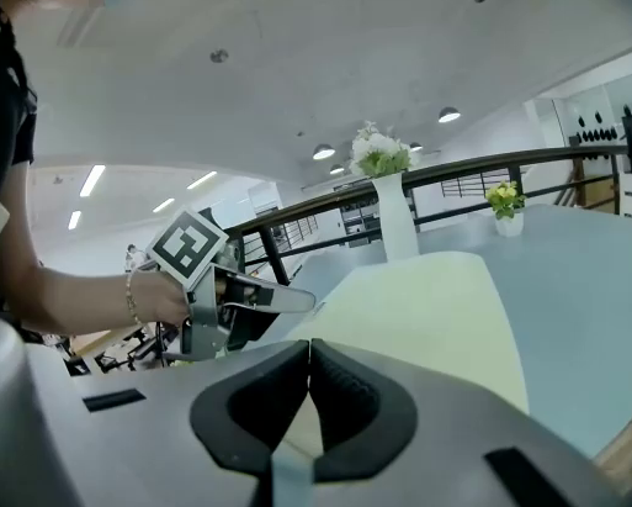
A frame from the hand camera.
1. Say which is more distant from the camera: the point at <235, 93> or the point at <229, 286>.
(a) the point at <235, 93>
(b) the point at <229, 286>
a
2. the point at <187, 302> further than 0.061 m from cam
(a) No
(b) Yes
b
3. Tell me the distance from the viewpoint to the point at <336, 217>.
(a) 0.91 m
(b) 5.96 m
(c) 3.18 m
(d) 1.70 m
b
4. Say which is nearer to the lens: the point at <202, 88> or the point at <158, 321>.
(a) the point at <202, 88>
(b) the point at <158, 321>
b
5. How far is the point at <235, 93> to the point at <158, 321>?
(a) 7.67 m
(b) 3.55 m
b
